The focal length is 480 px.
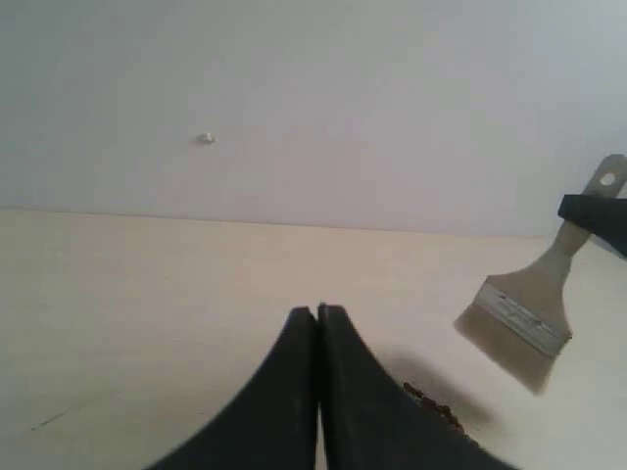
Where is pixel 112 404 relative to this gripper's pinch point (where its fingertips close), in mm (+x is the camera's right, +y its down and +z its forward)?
(-155, 116, 256)

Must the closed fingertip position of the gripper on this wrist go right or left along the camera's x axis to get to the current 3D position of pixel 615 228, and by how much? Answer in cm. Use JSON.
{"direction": "right", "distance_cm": 22.2}

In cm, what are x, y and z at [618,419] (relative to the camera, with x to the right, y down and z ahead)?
(31.0, 20.9, 49.1)

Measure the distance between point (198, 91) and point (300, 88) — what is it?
0.146 meters

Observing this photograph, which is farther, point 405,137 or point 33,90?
point 405,137

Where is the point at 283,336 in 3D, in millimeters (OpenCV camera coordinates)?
(-6, 25, 97)

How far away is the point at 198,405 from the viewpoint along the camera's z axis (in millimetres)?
394

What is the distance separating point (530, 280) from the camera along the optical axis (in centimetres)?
40.2

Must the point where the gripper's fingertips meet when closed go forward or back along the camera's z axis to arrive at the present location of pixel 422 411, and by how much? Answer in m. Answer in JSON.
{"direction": "back", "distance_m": 0.048}

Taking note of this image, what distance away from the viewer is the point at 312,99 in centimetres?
71.6

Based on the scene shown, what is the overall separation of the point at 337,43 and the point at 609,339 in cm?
55.9

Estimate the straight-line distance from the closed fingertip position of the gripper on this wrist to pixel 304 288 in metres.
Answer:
0.497

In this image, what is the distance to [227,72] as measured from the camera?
0.656 meters

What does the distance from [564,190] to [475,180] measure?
0.257m

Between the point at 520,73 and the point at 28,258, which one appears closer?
the point at 28,258

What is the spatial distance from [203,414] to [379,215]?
53.4cm

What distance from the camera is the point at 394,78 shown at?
0.753 meters

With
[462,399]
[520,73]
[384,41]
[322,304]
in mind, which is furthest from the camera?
[520,73]

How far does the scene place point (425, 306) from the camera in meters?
0.633

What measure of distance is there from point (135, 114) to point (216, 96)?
10.8 cm

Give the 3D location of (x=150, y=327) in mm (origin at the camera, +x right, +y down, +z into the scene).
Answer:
(-157, 111, 471)

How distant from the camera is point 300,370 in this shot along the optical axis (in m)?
0.086

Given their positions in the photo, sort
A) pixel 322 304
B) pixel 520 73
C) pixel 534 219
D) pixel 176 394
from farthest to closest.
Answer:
1. pixel 534 219
2. pixel 520 73
3. pixel 322 304
4. pixel 176 394

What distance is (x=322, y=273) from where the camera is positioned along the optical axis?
66.1 cm

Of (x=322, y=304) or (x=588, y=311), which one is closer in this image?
(x=322, y=304)

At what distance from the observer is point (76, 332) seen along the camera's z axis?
44.2cm
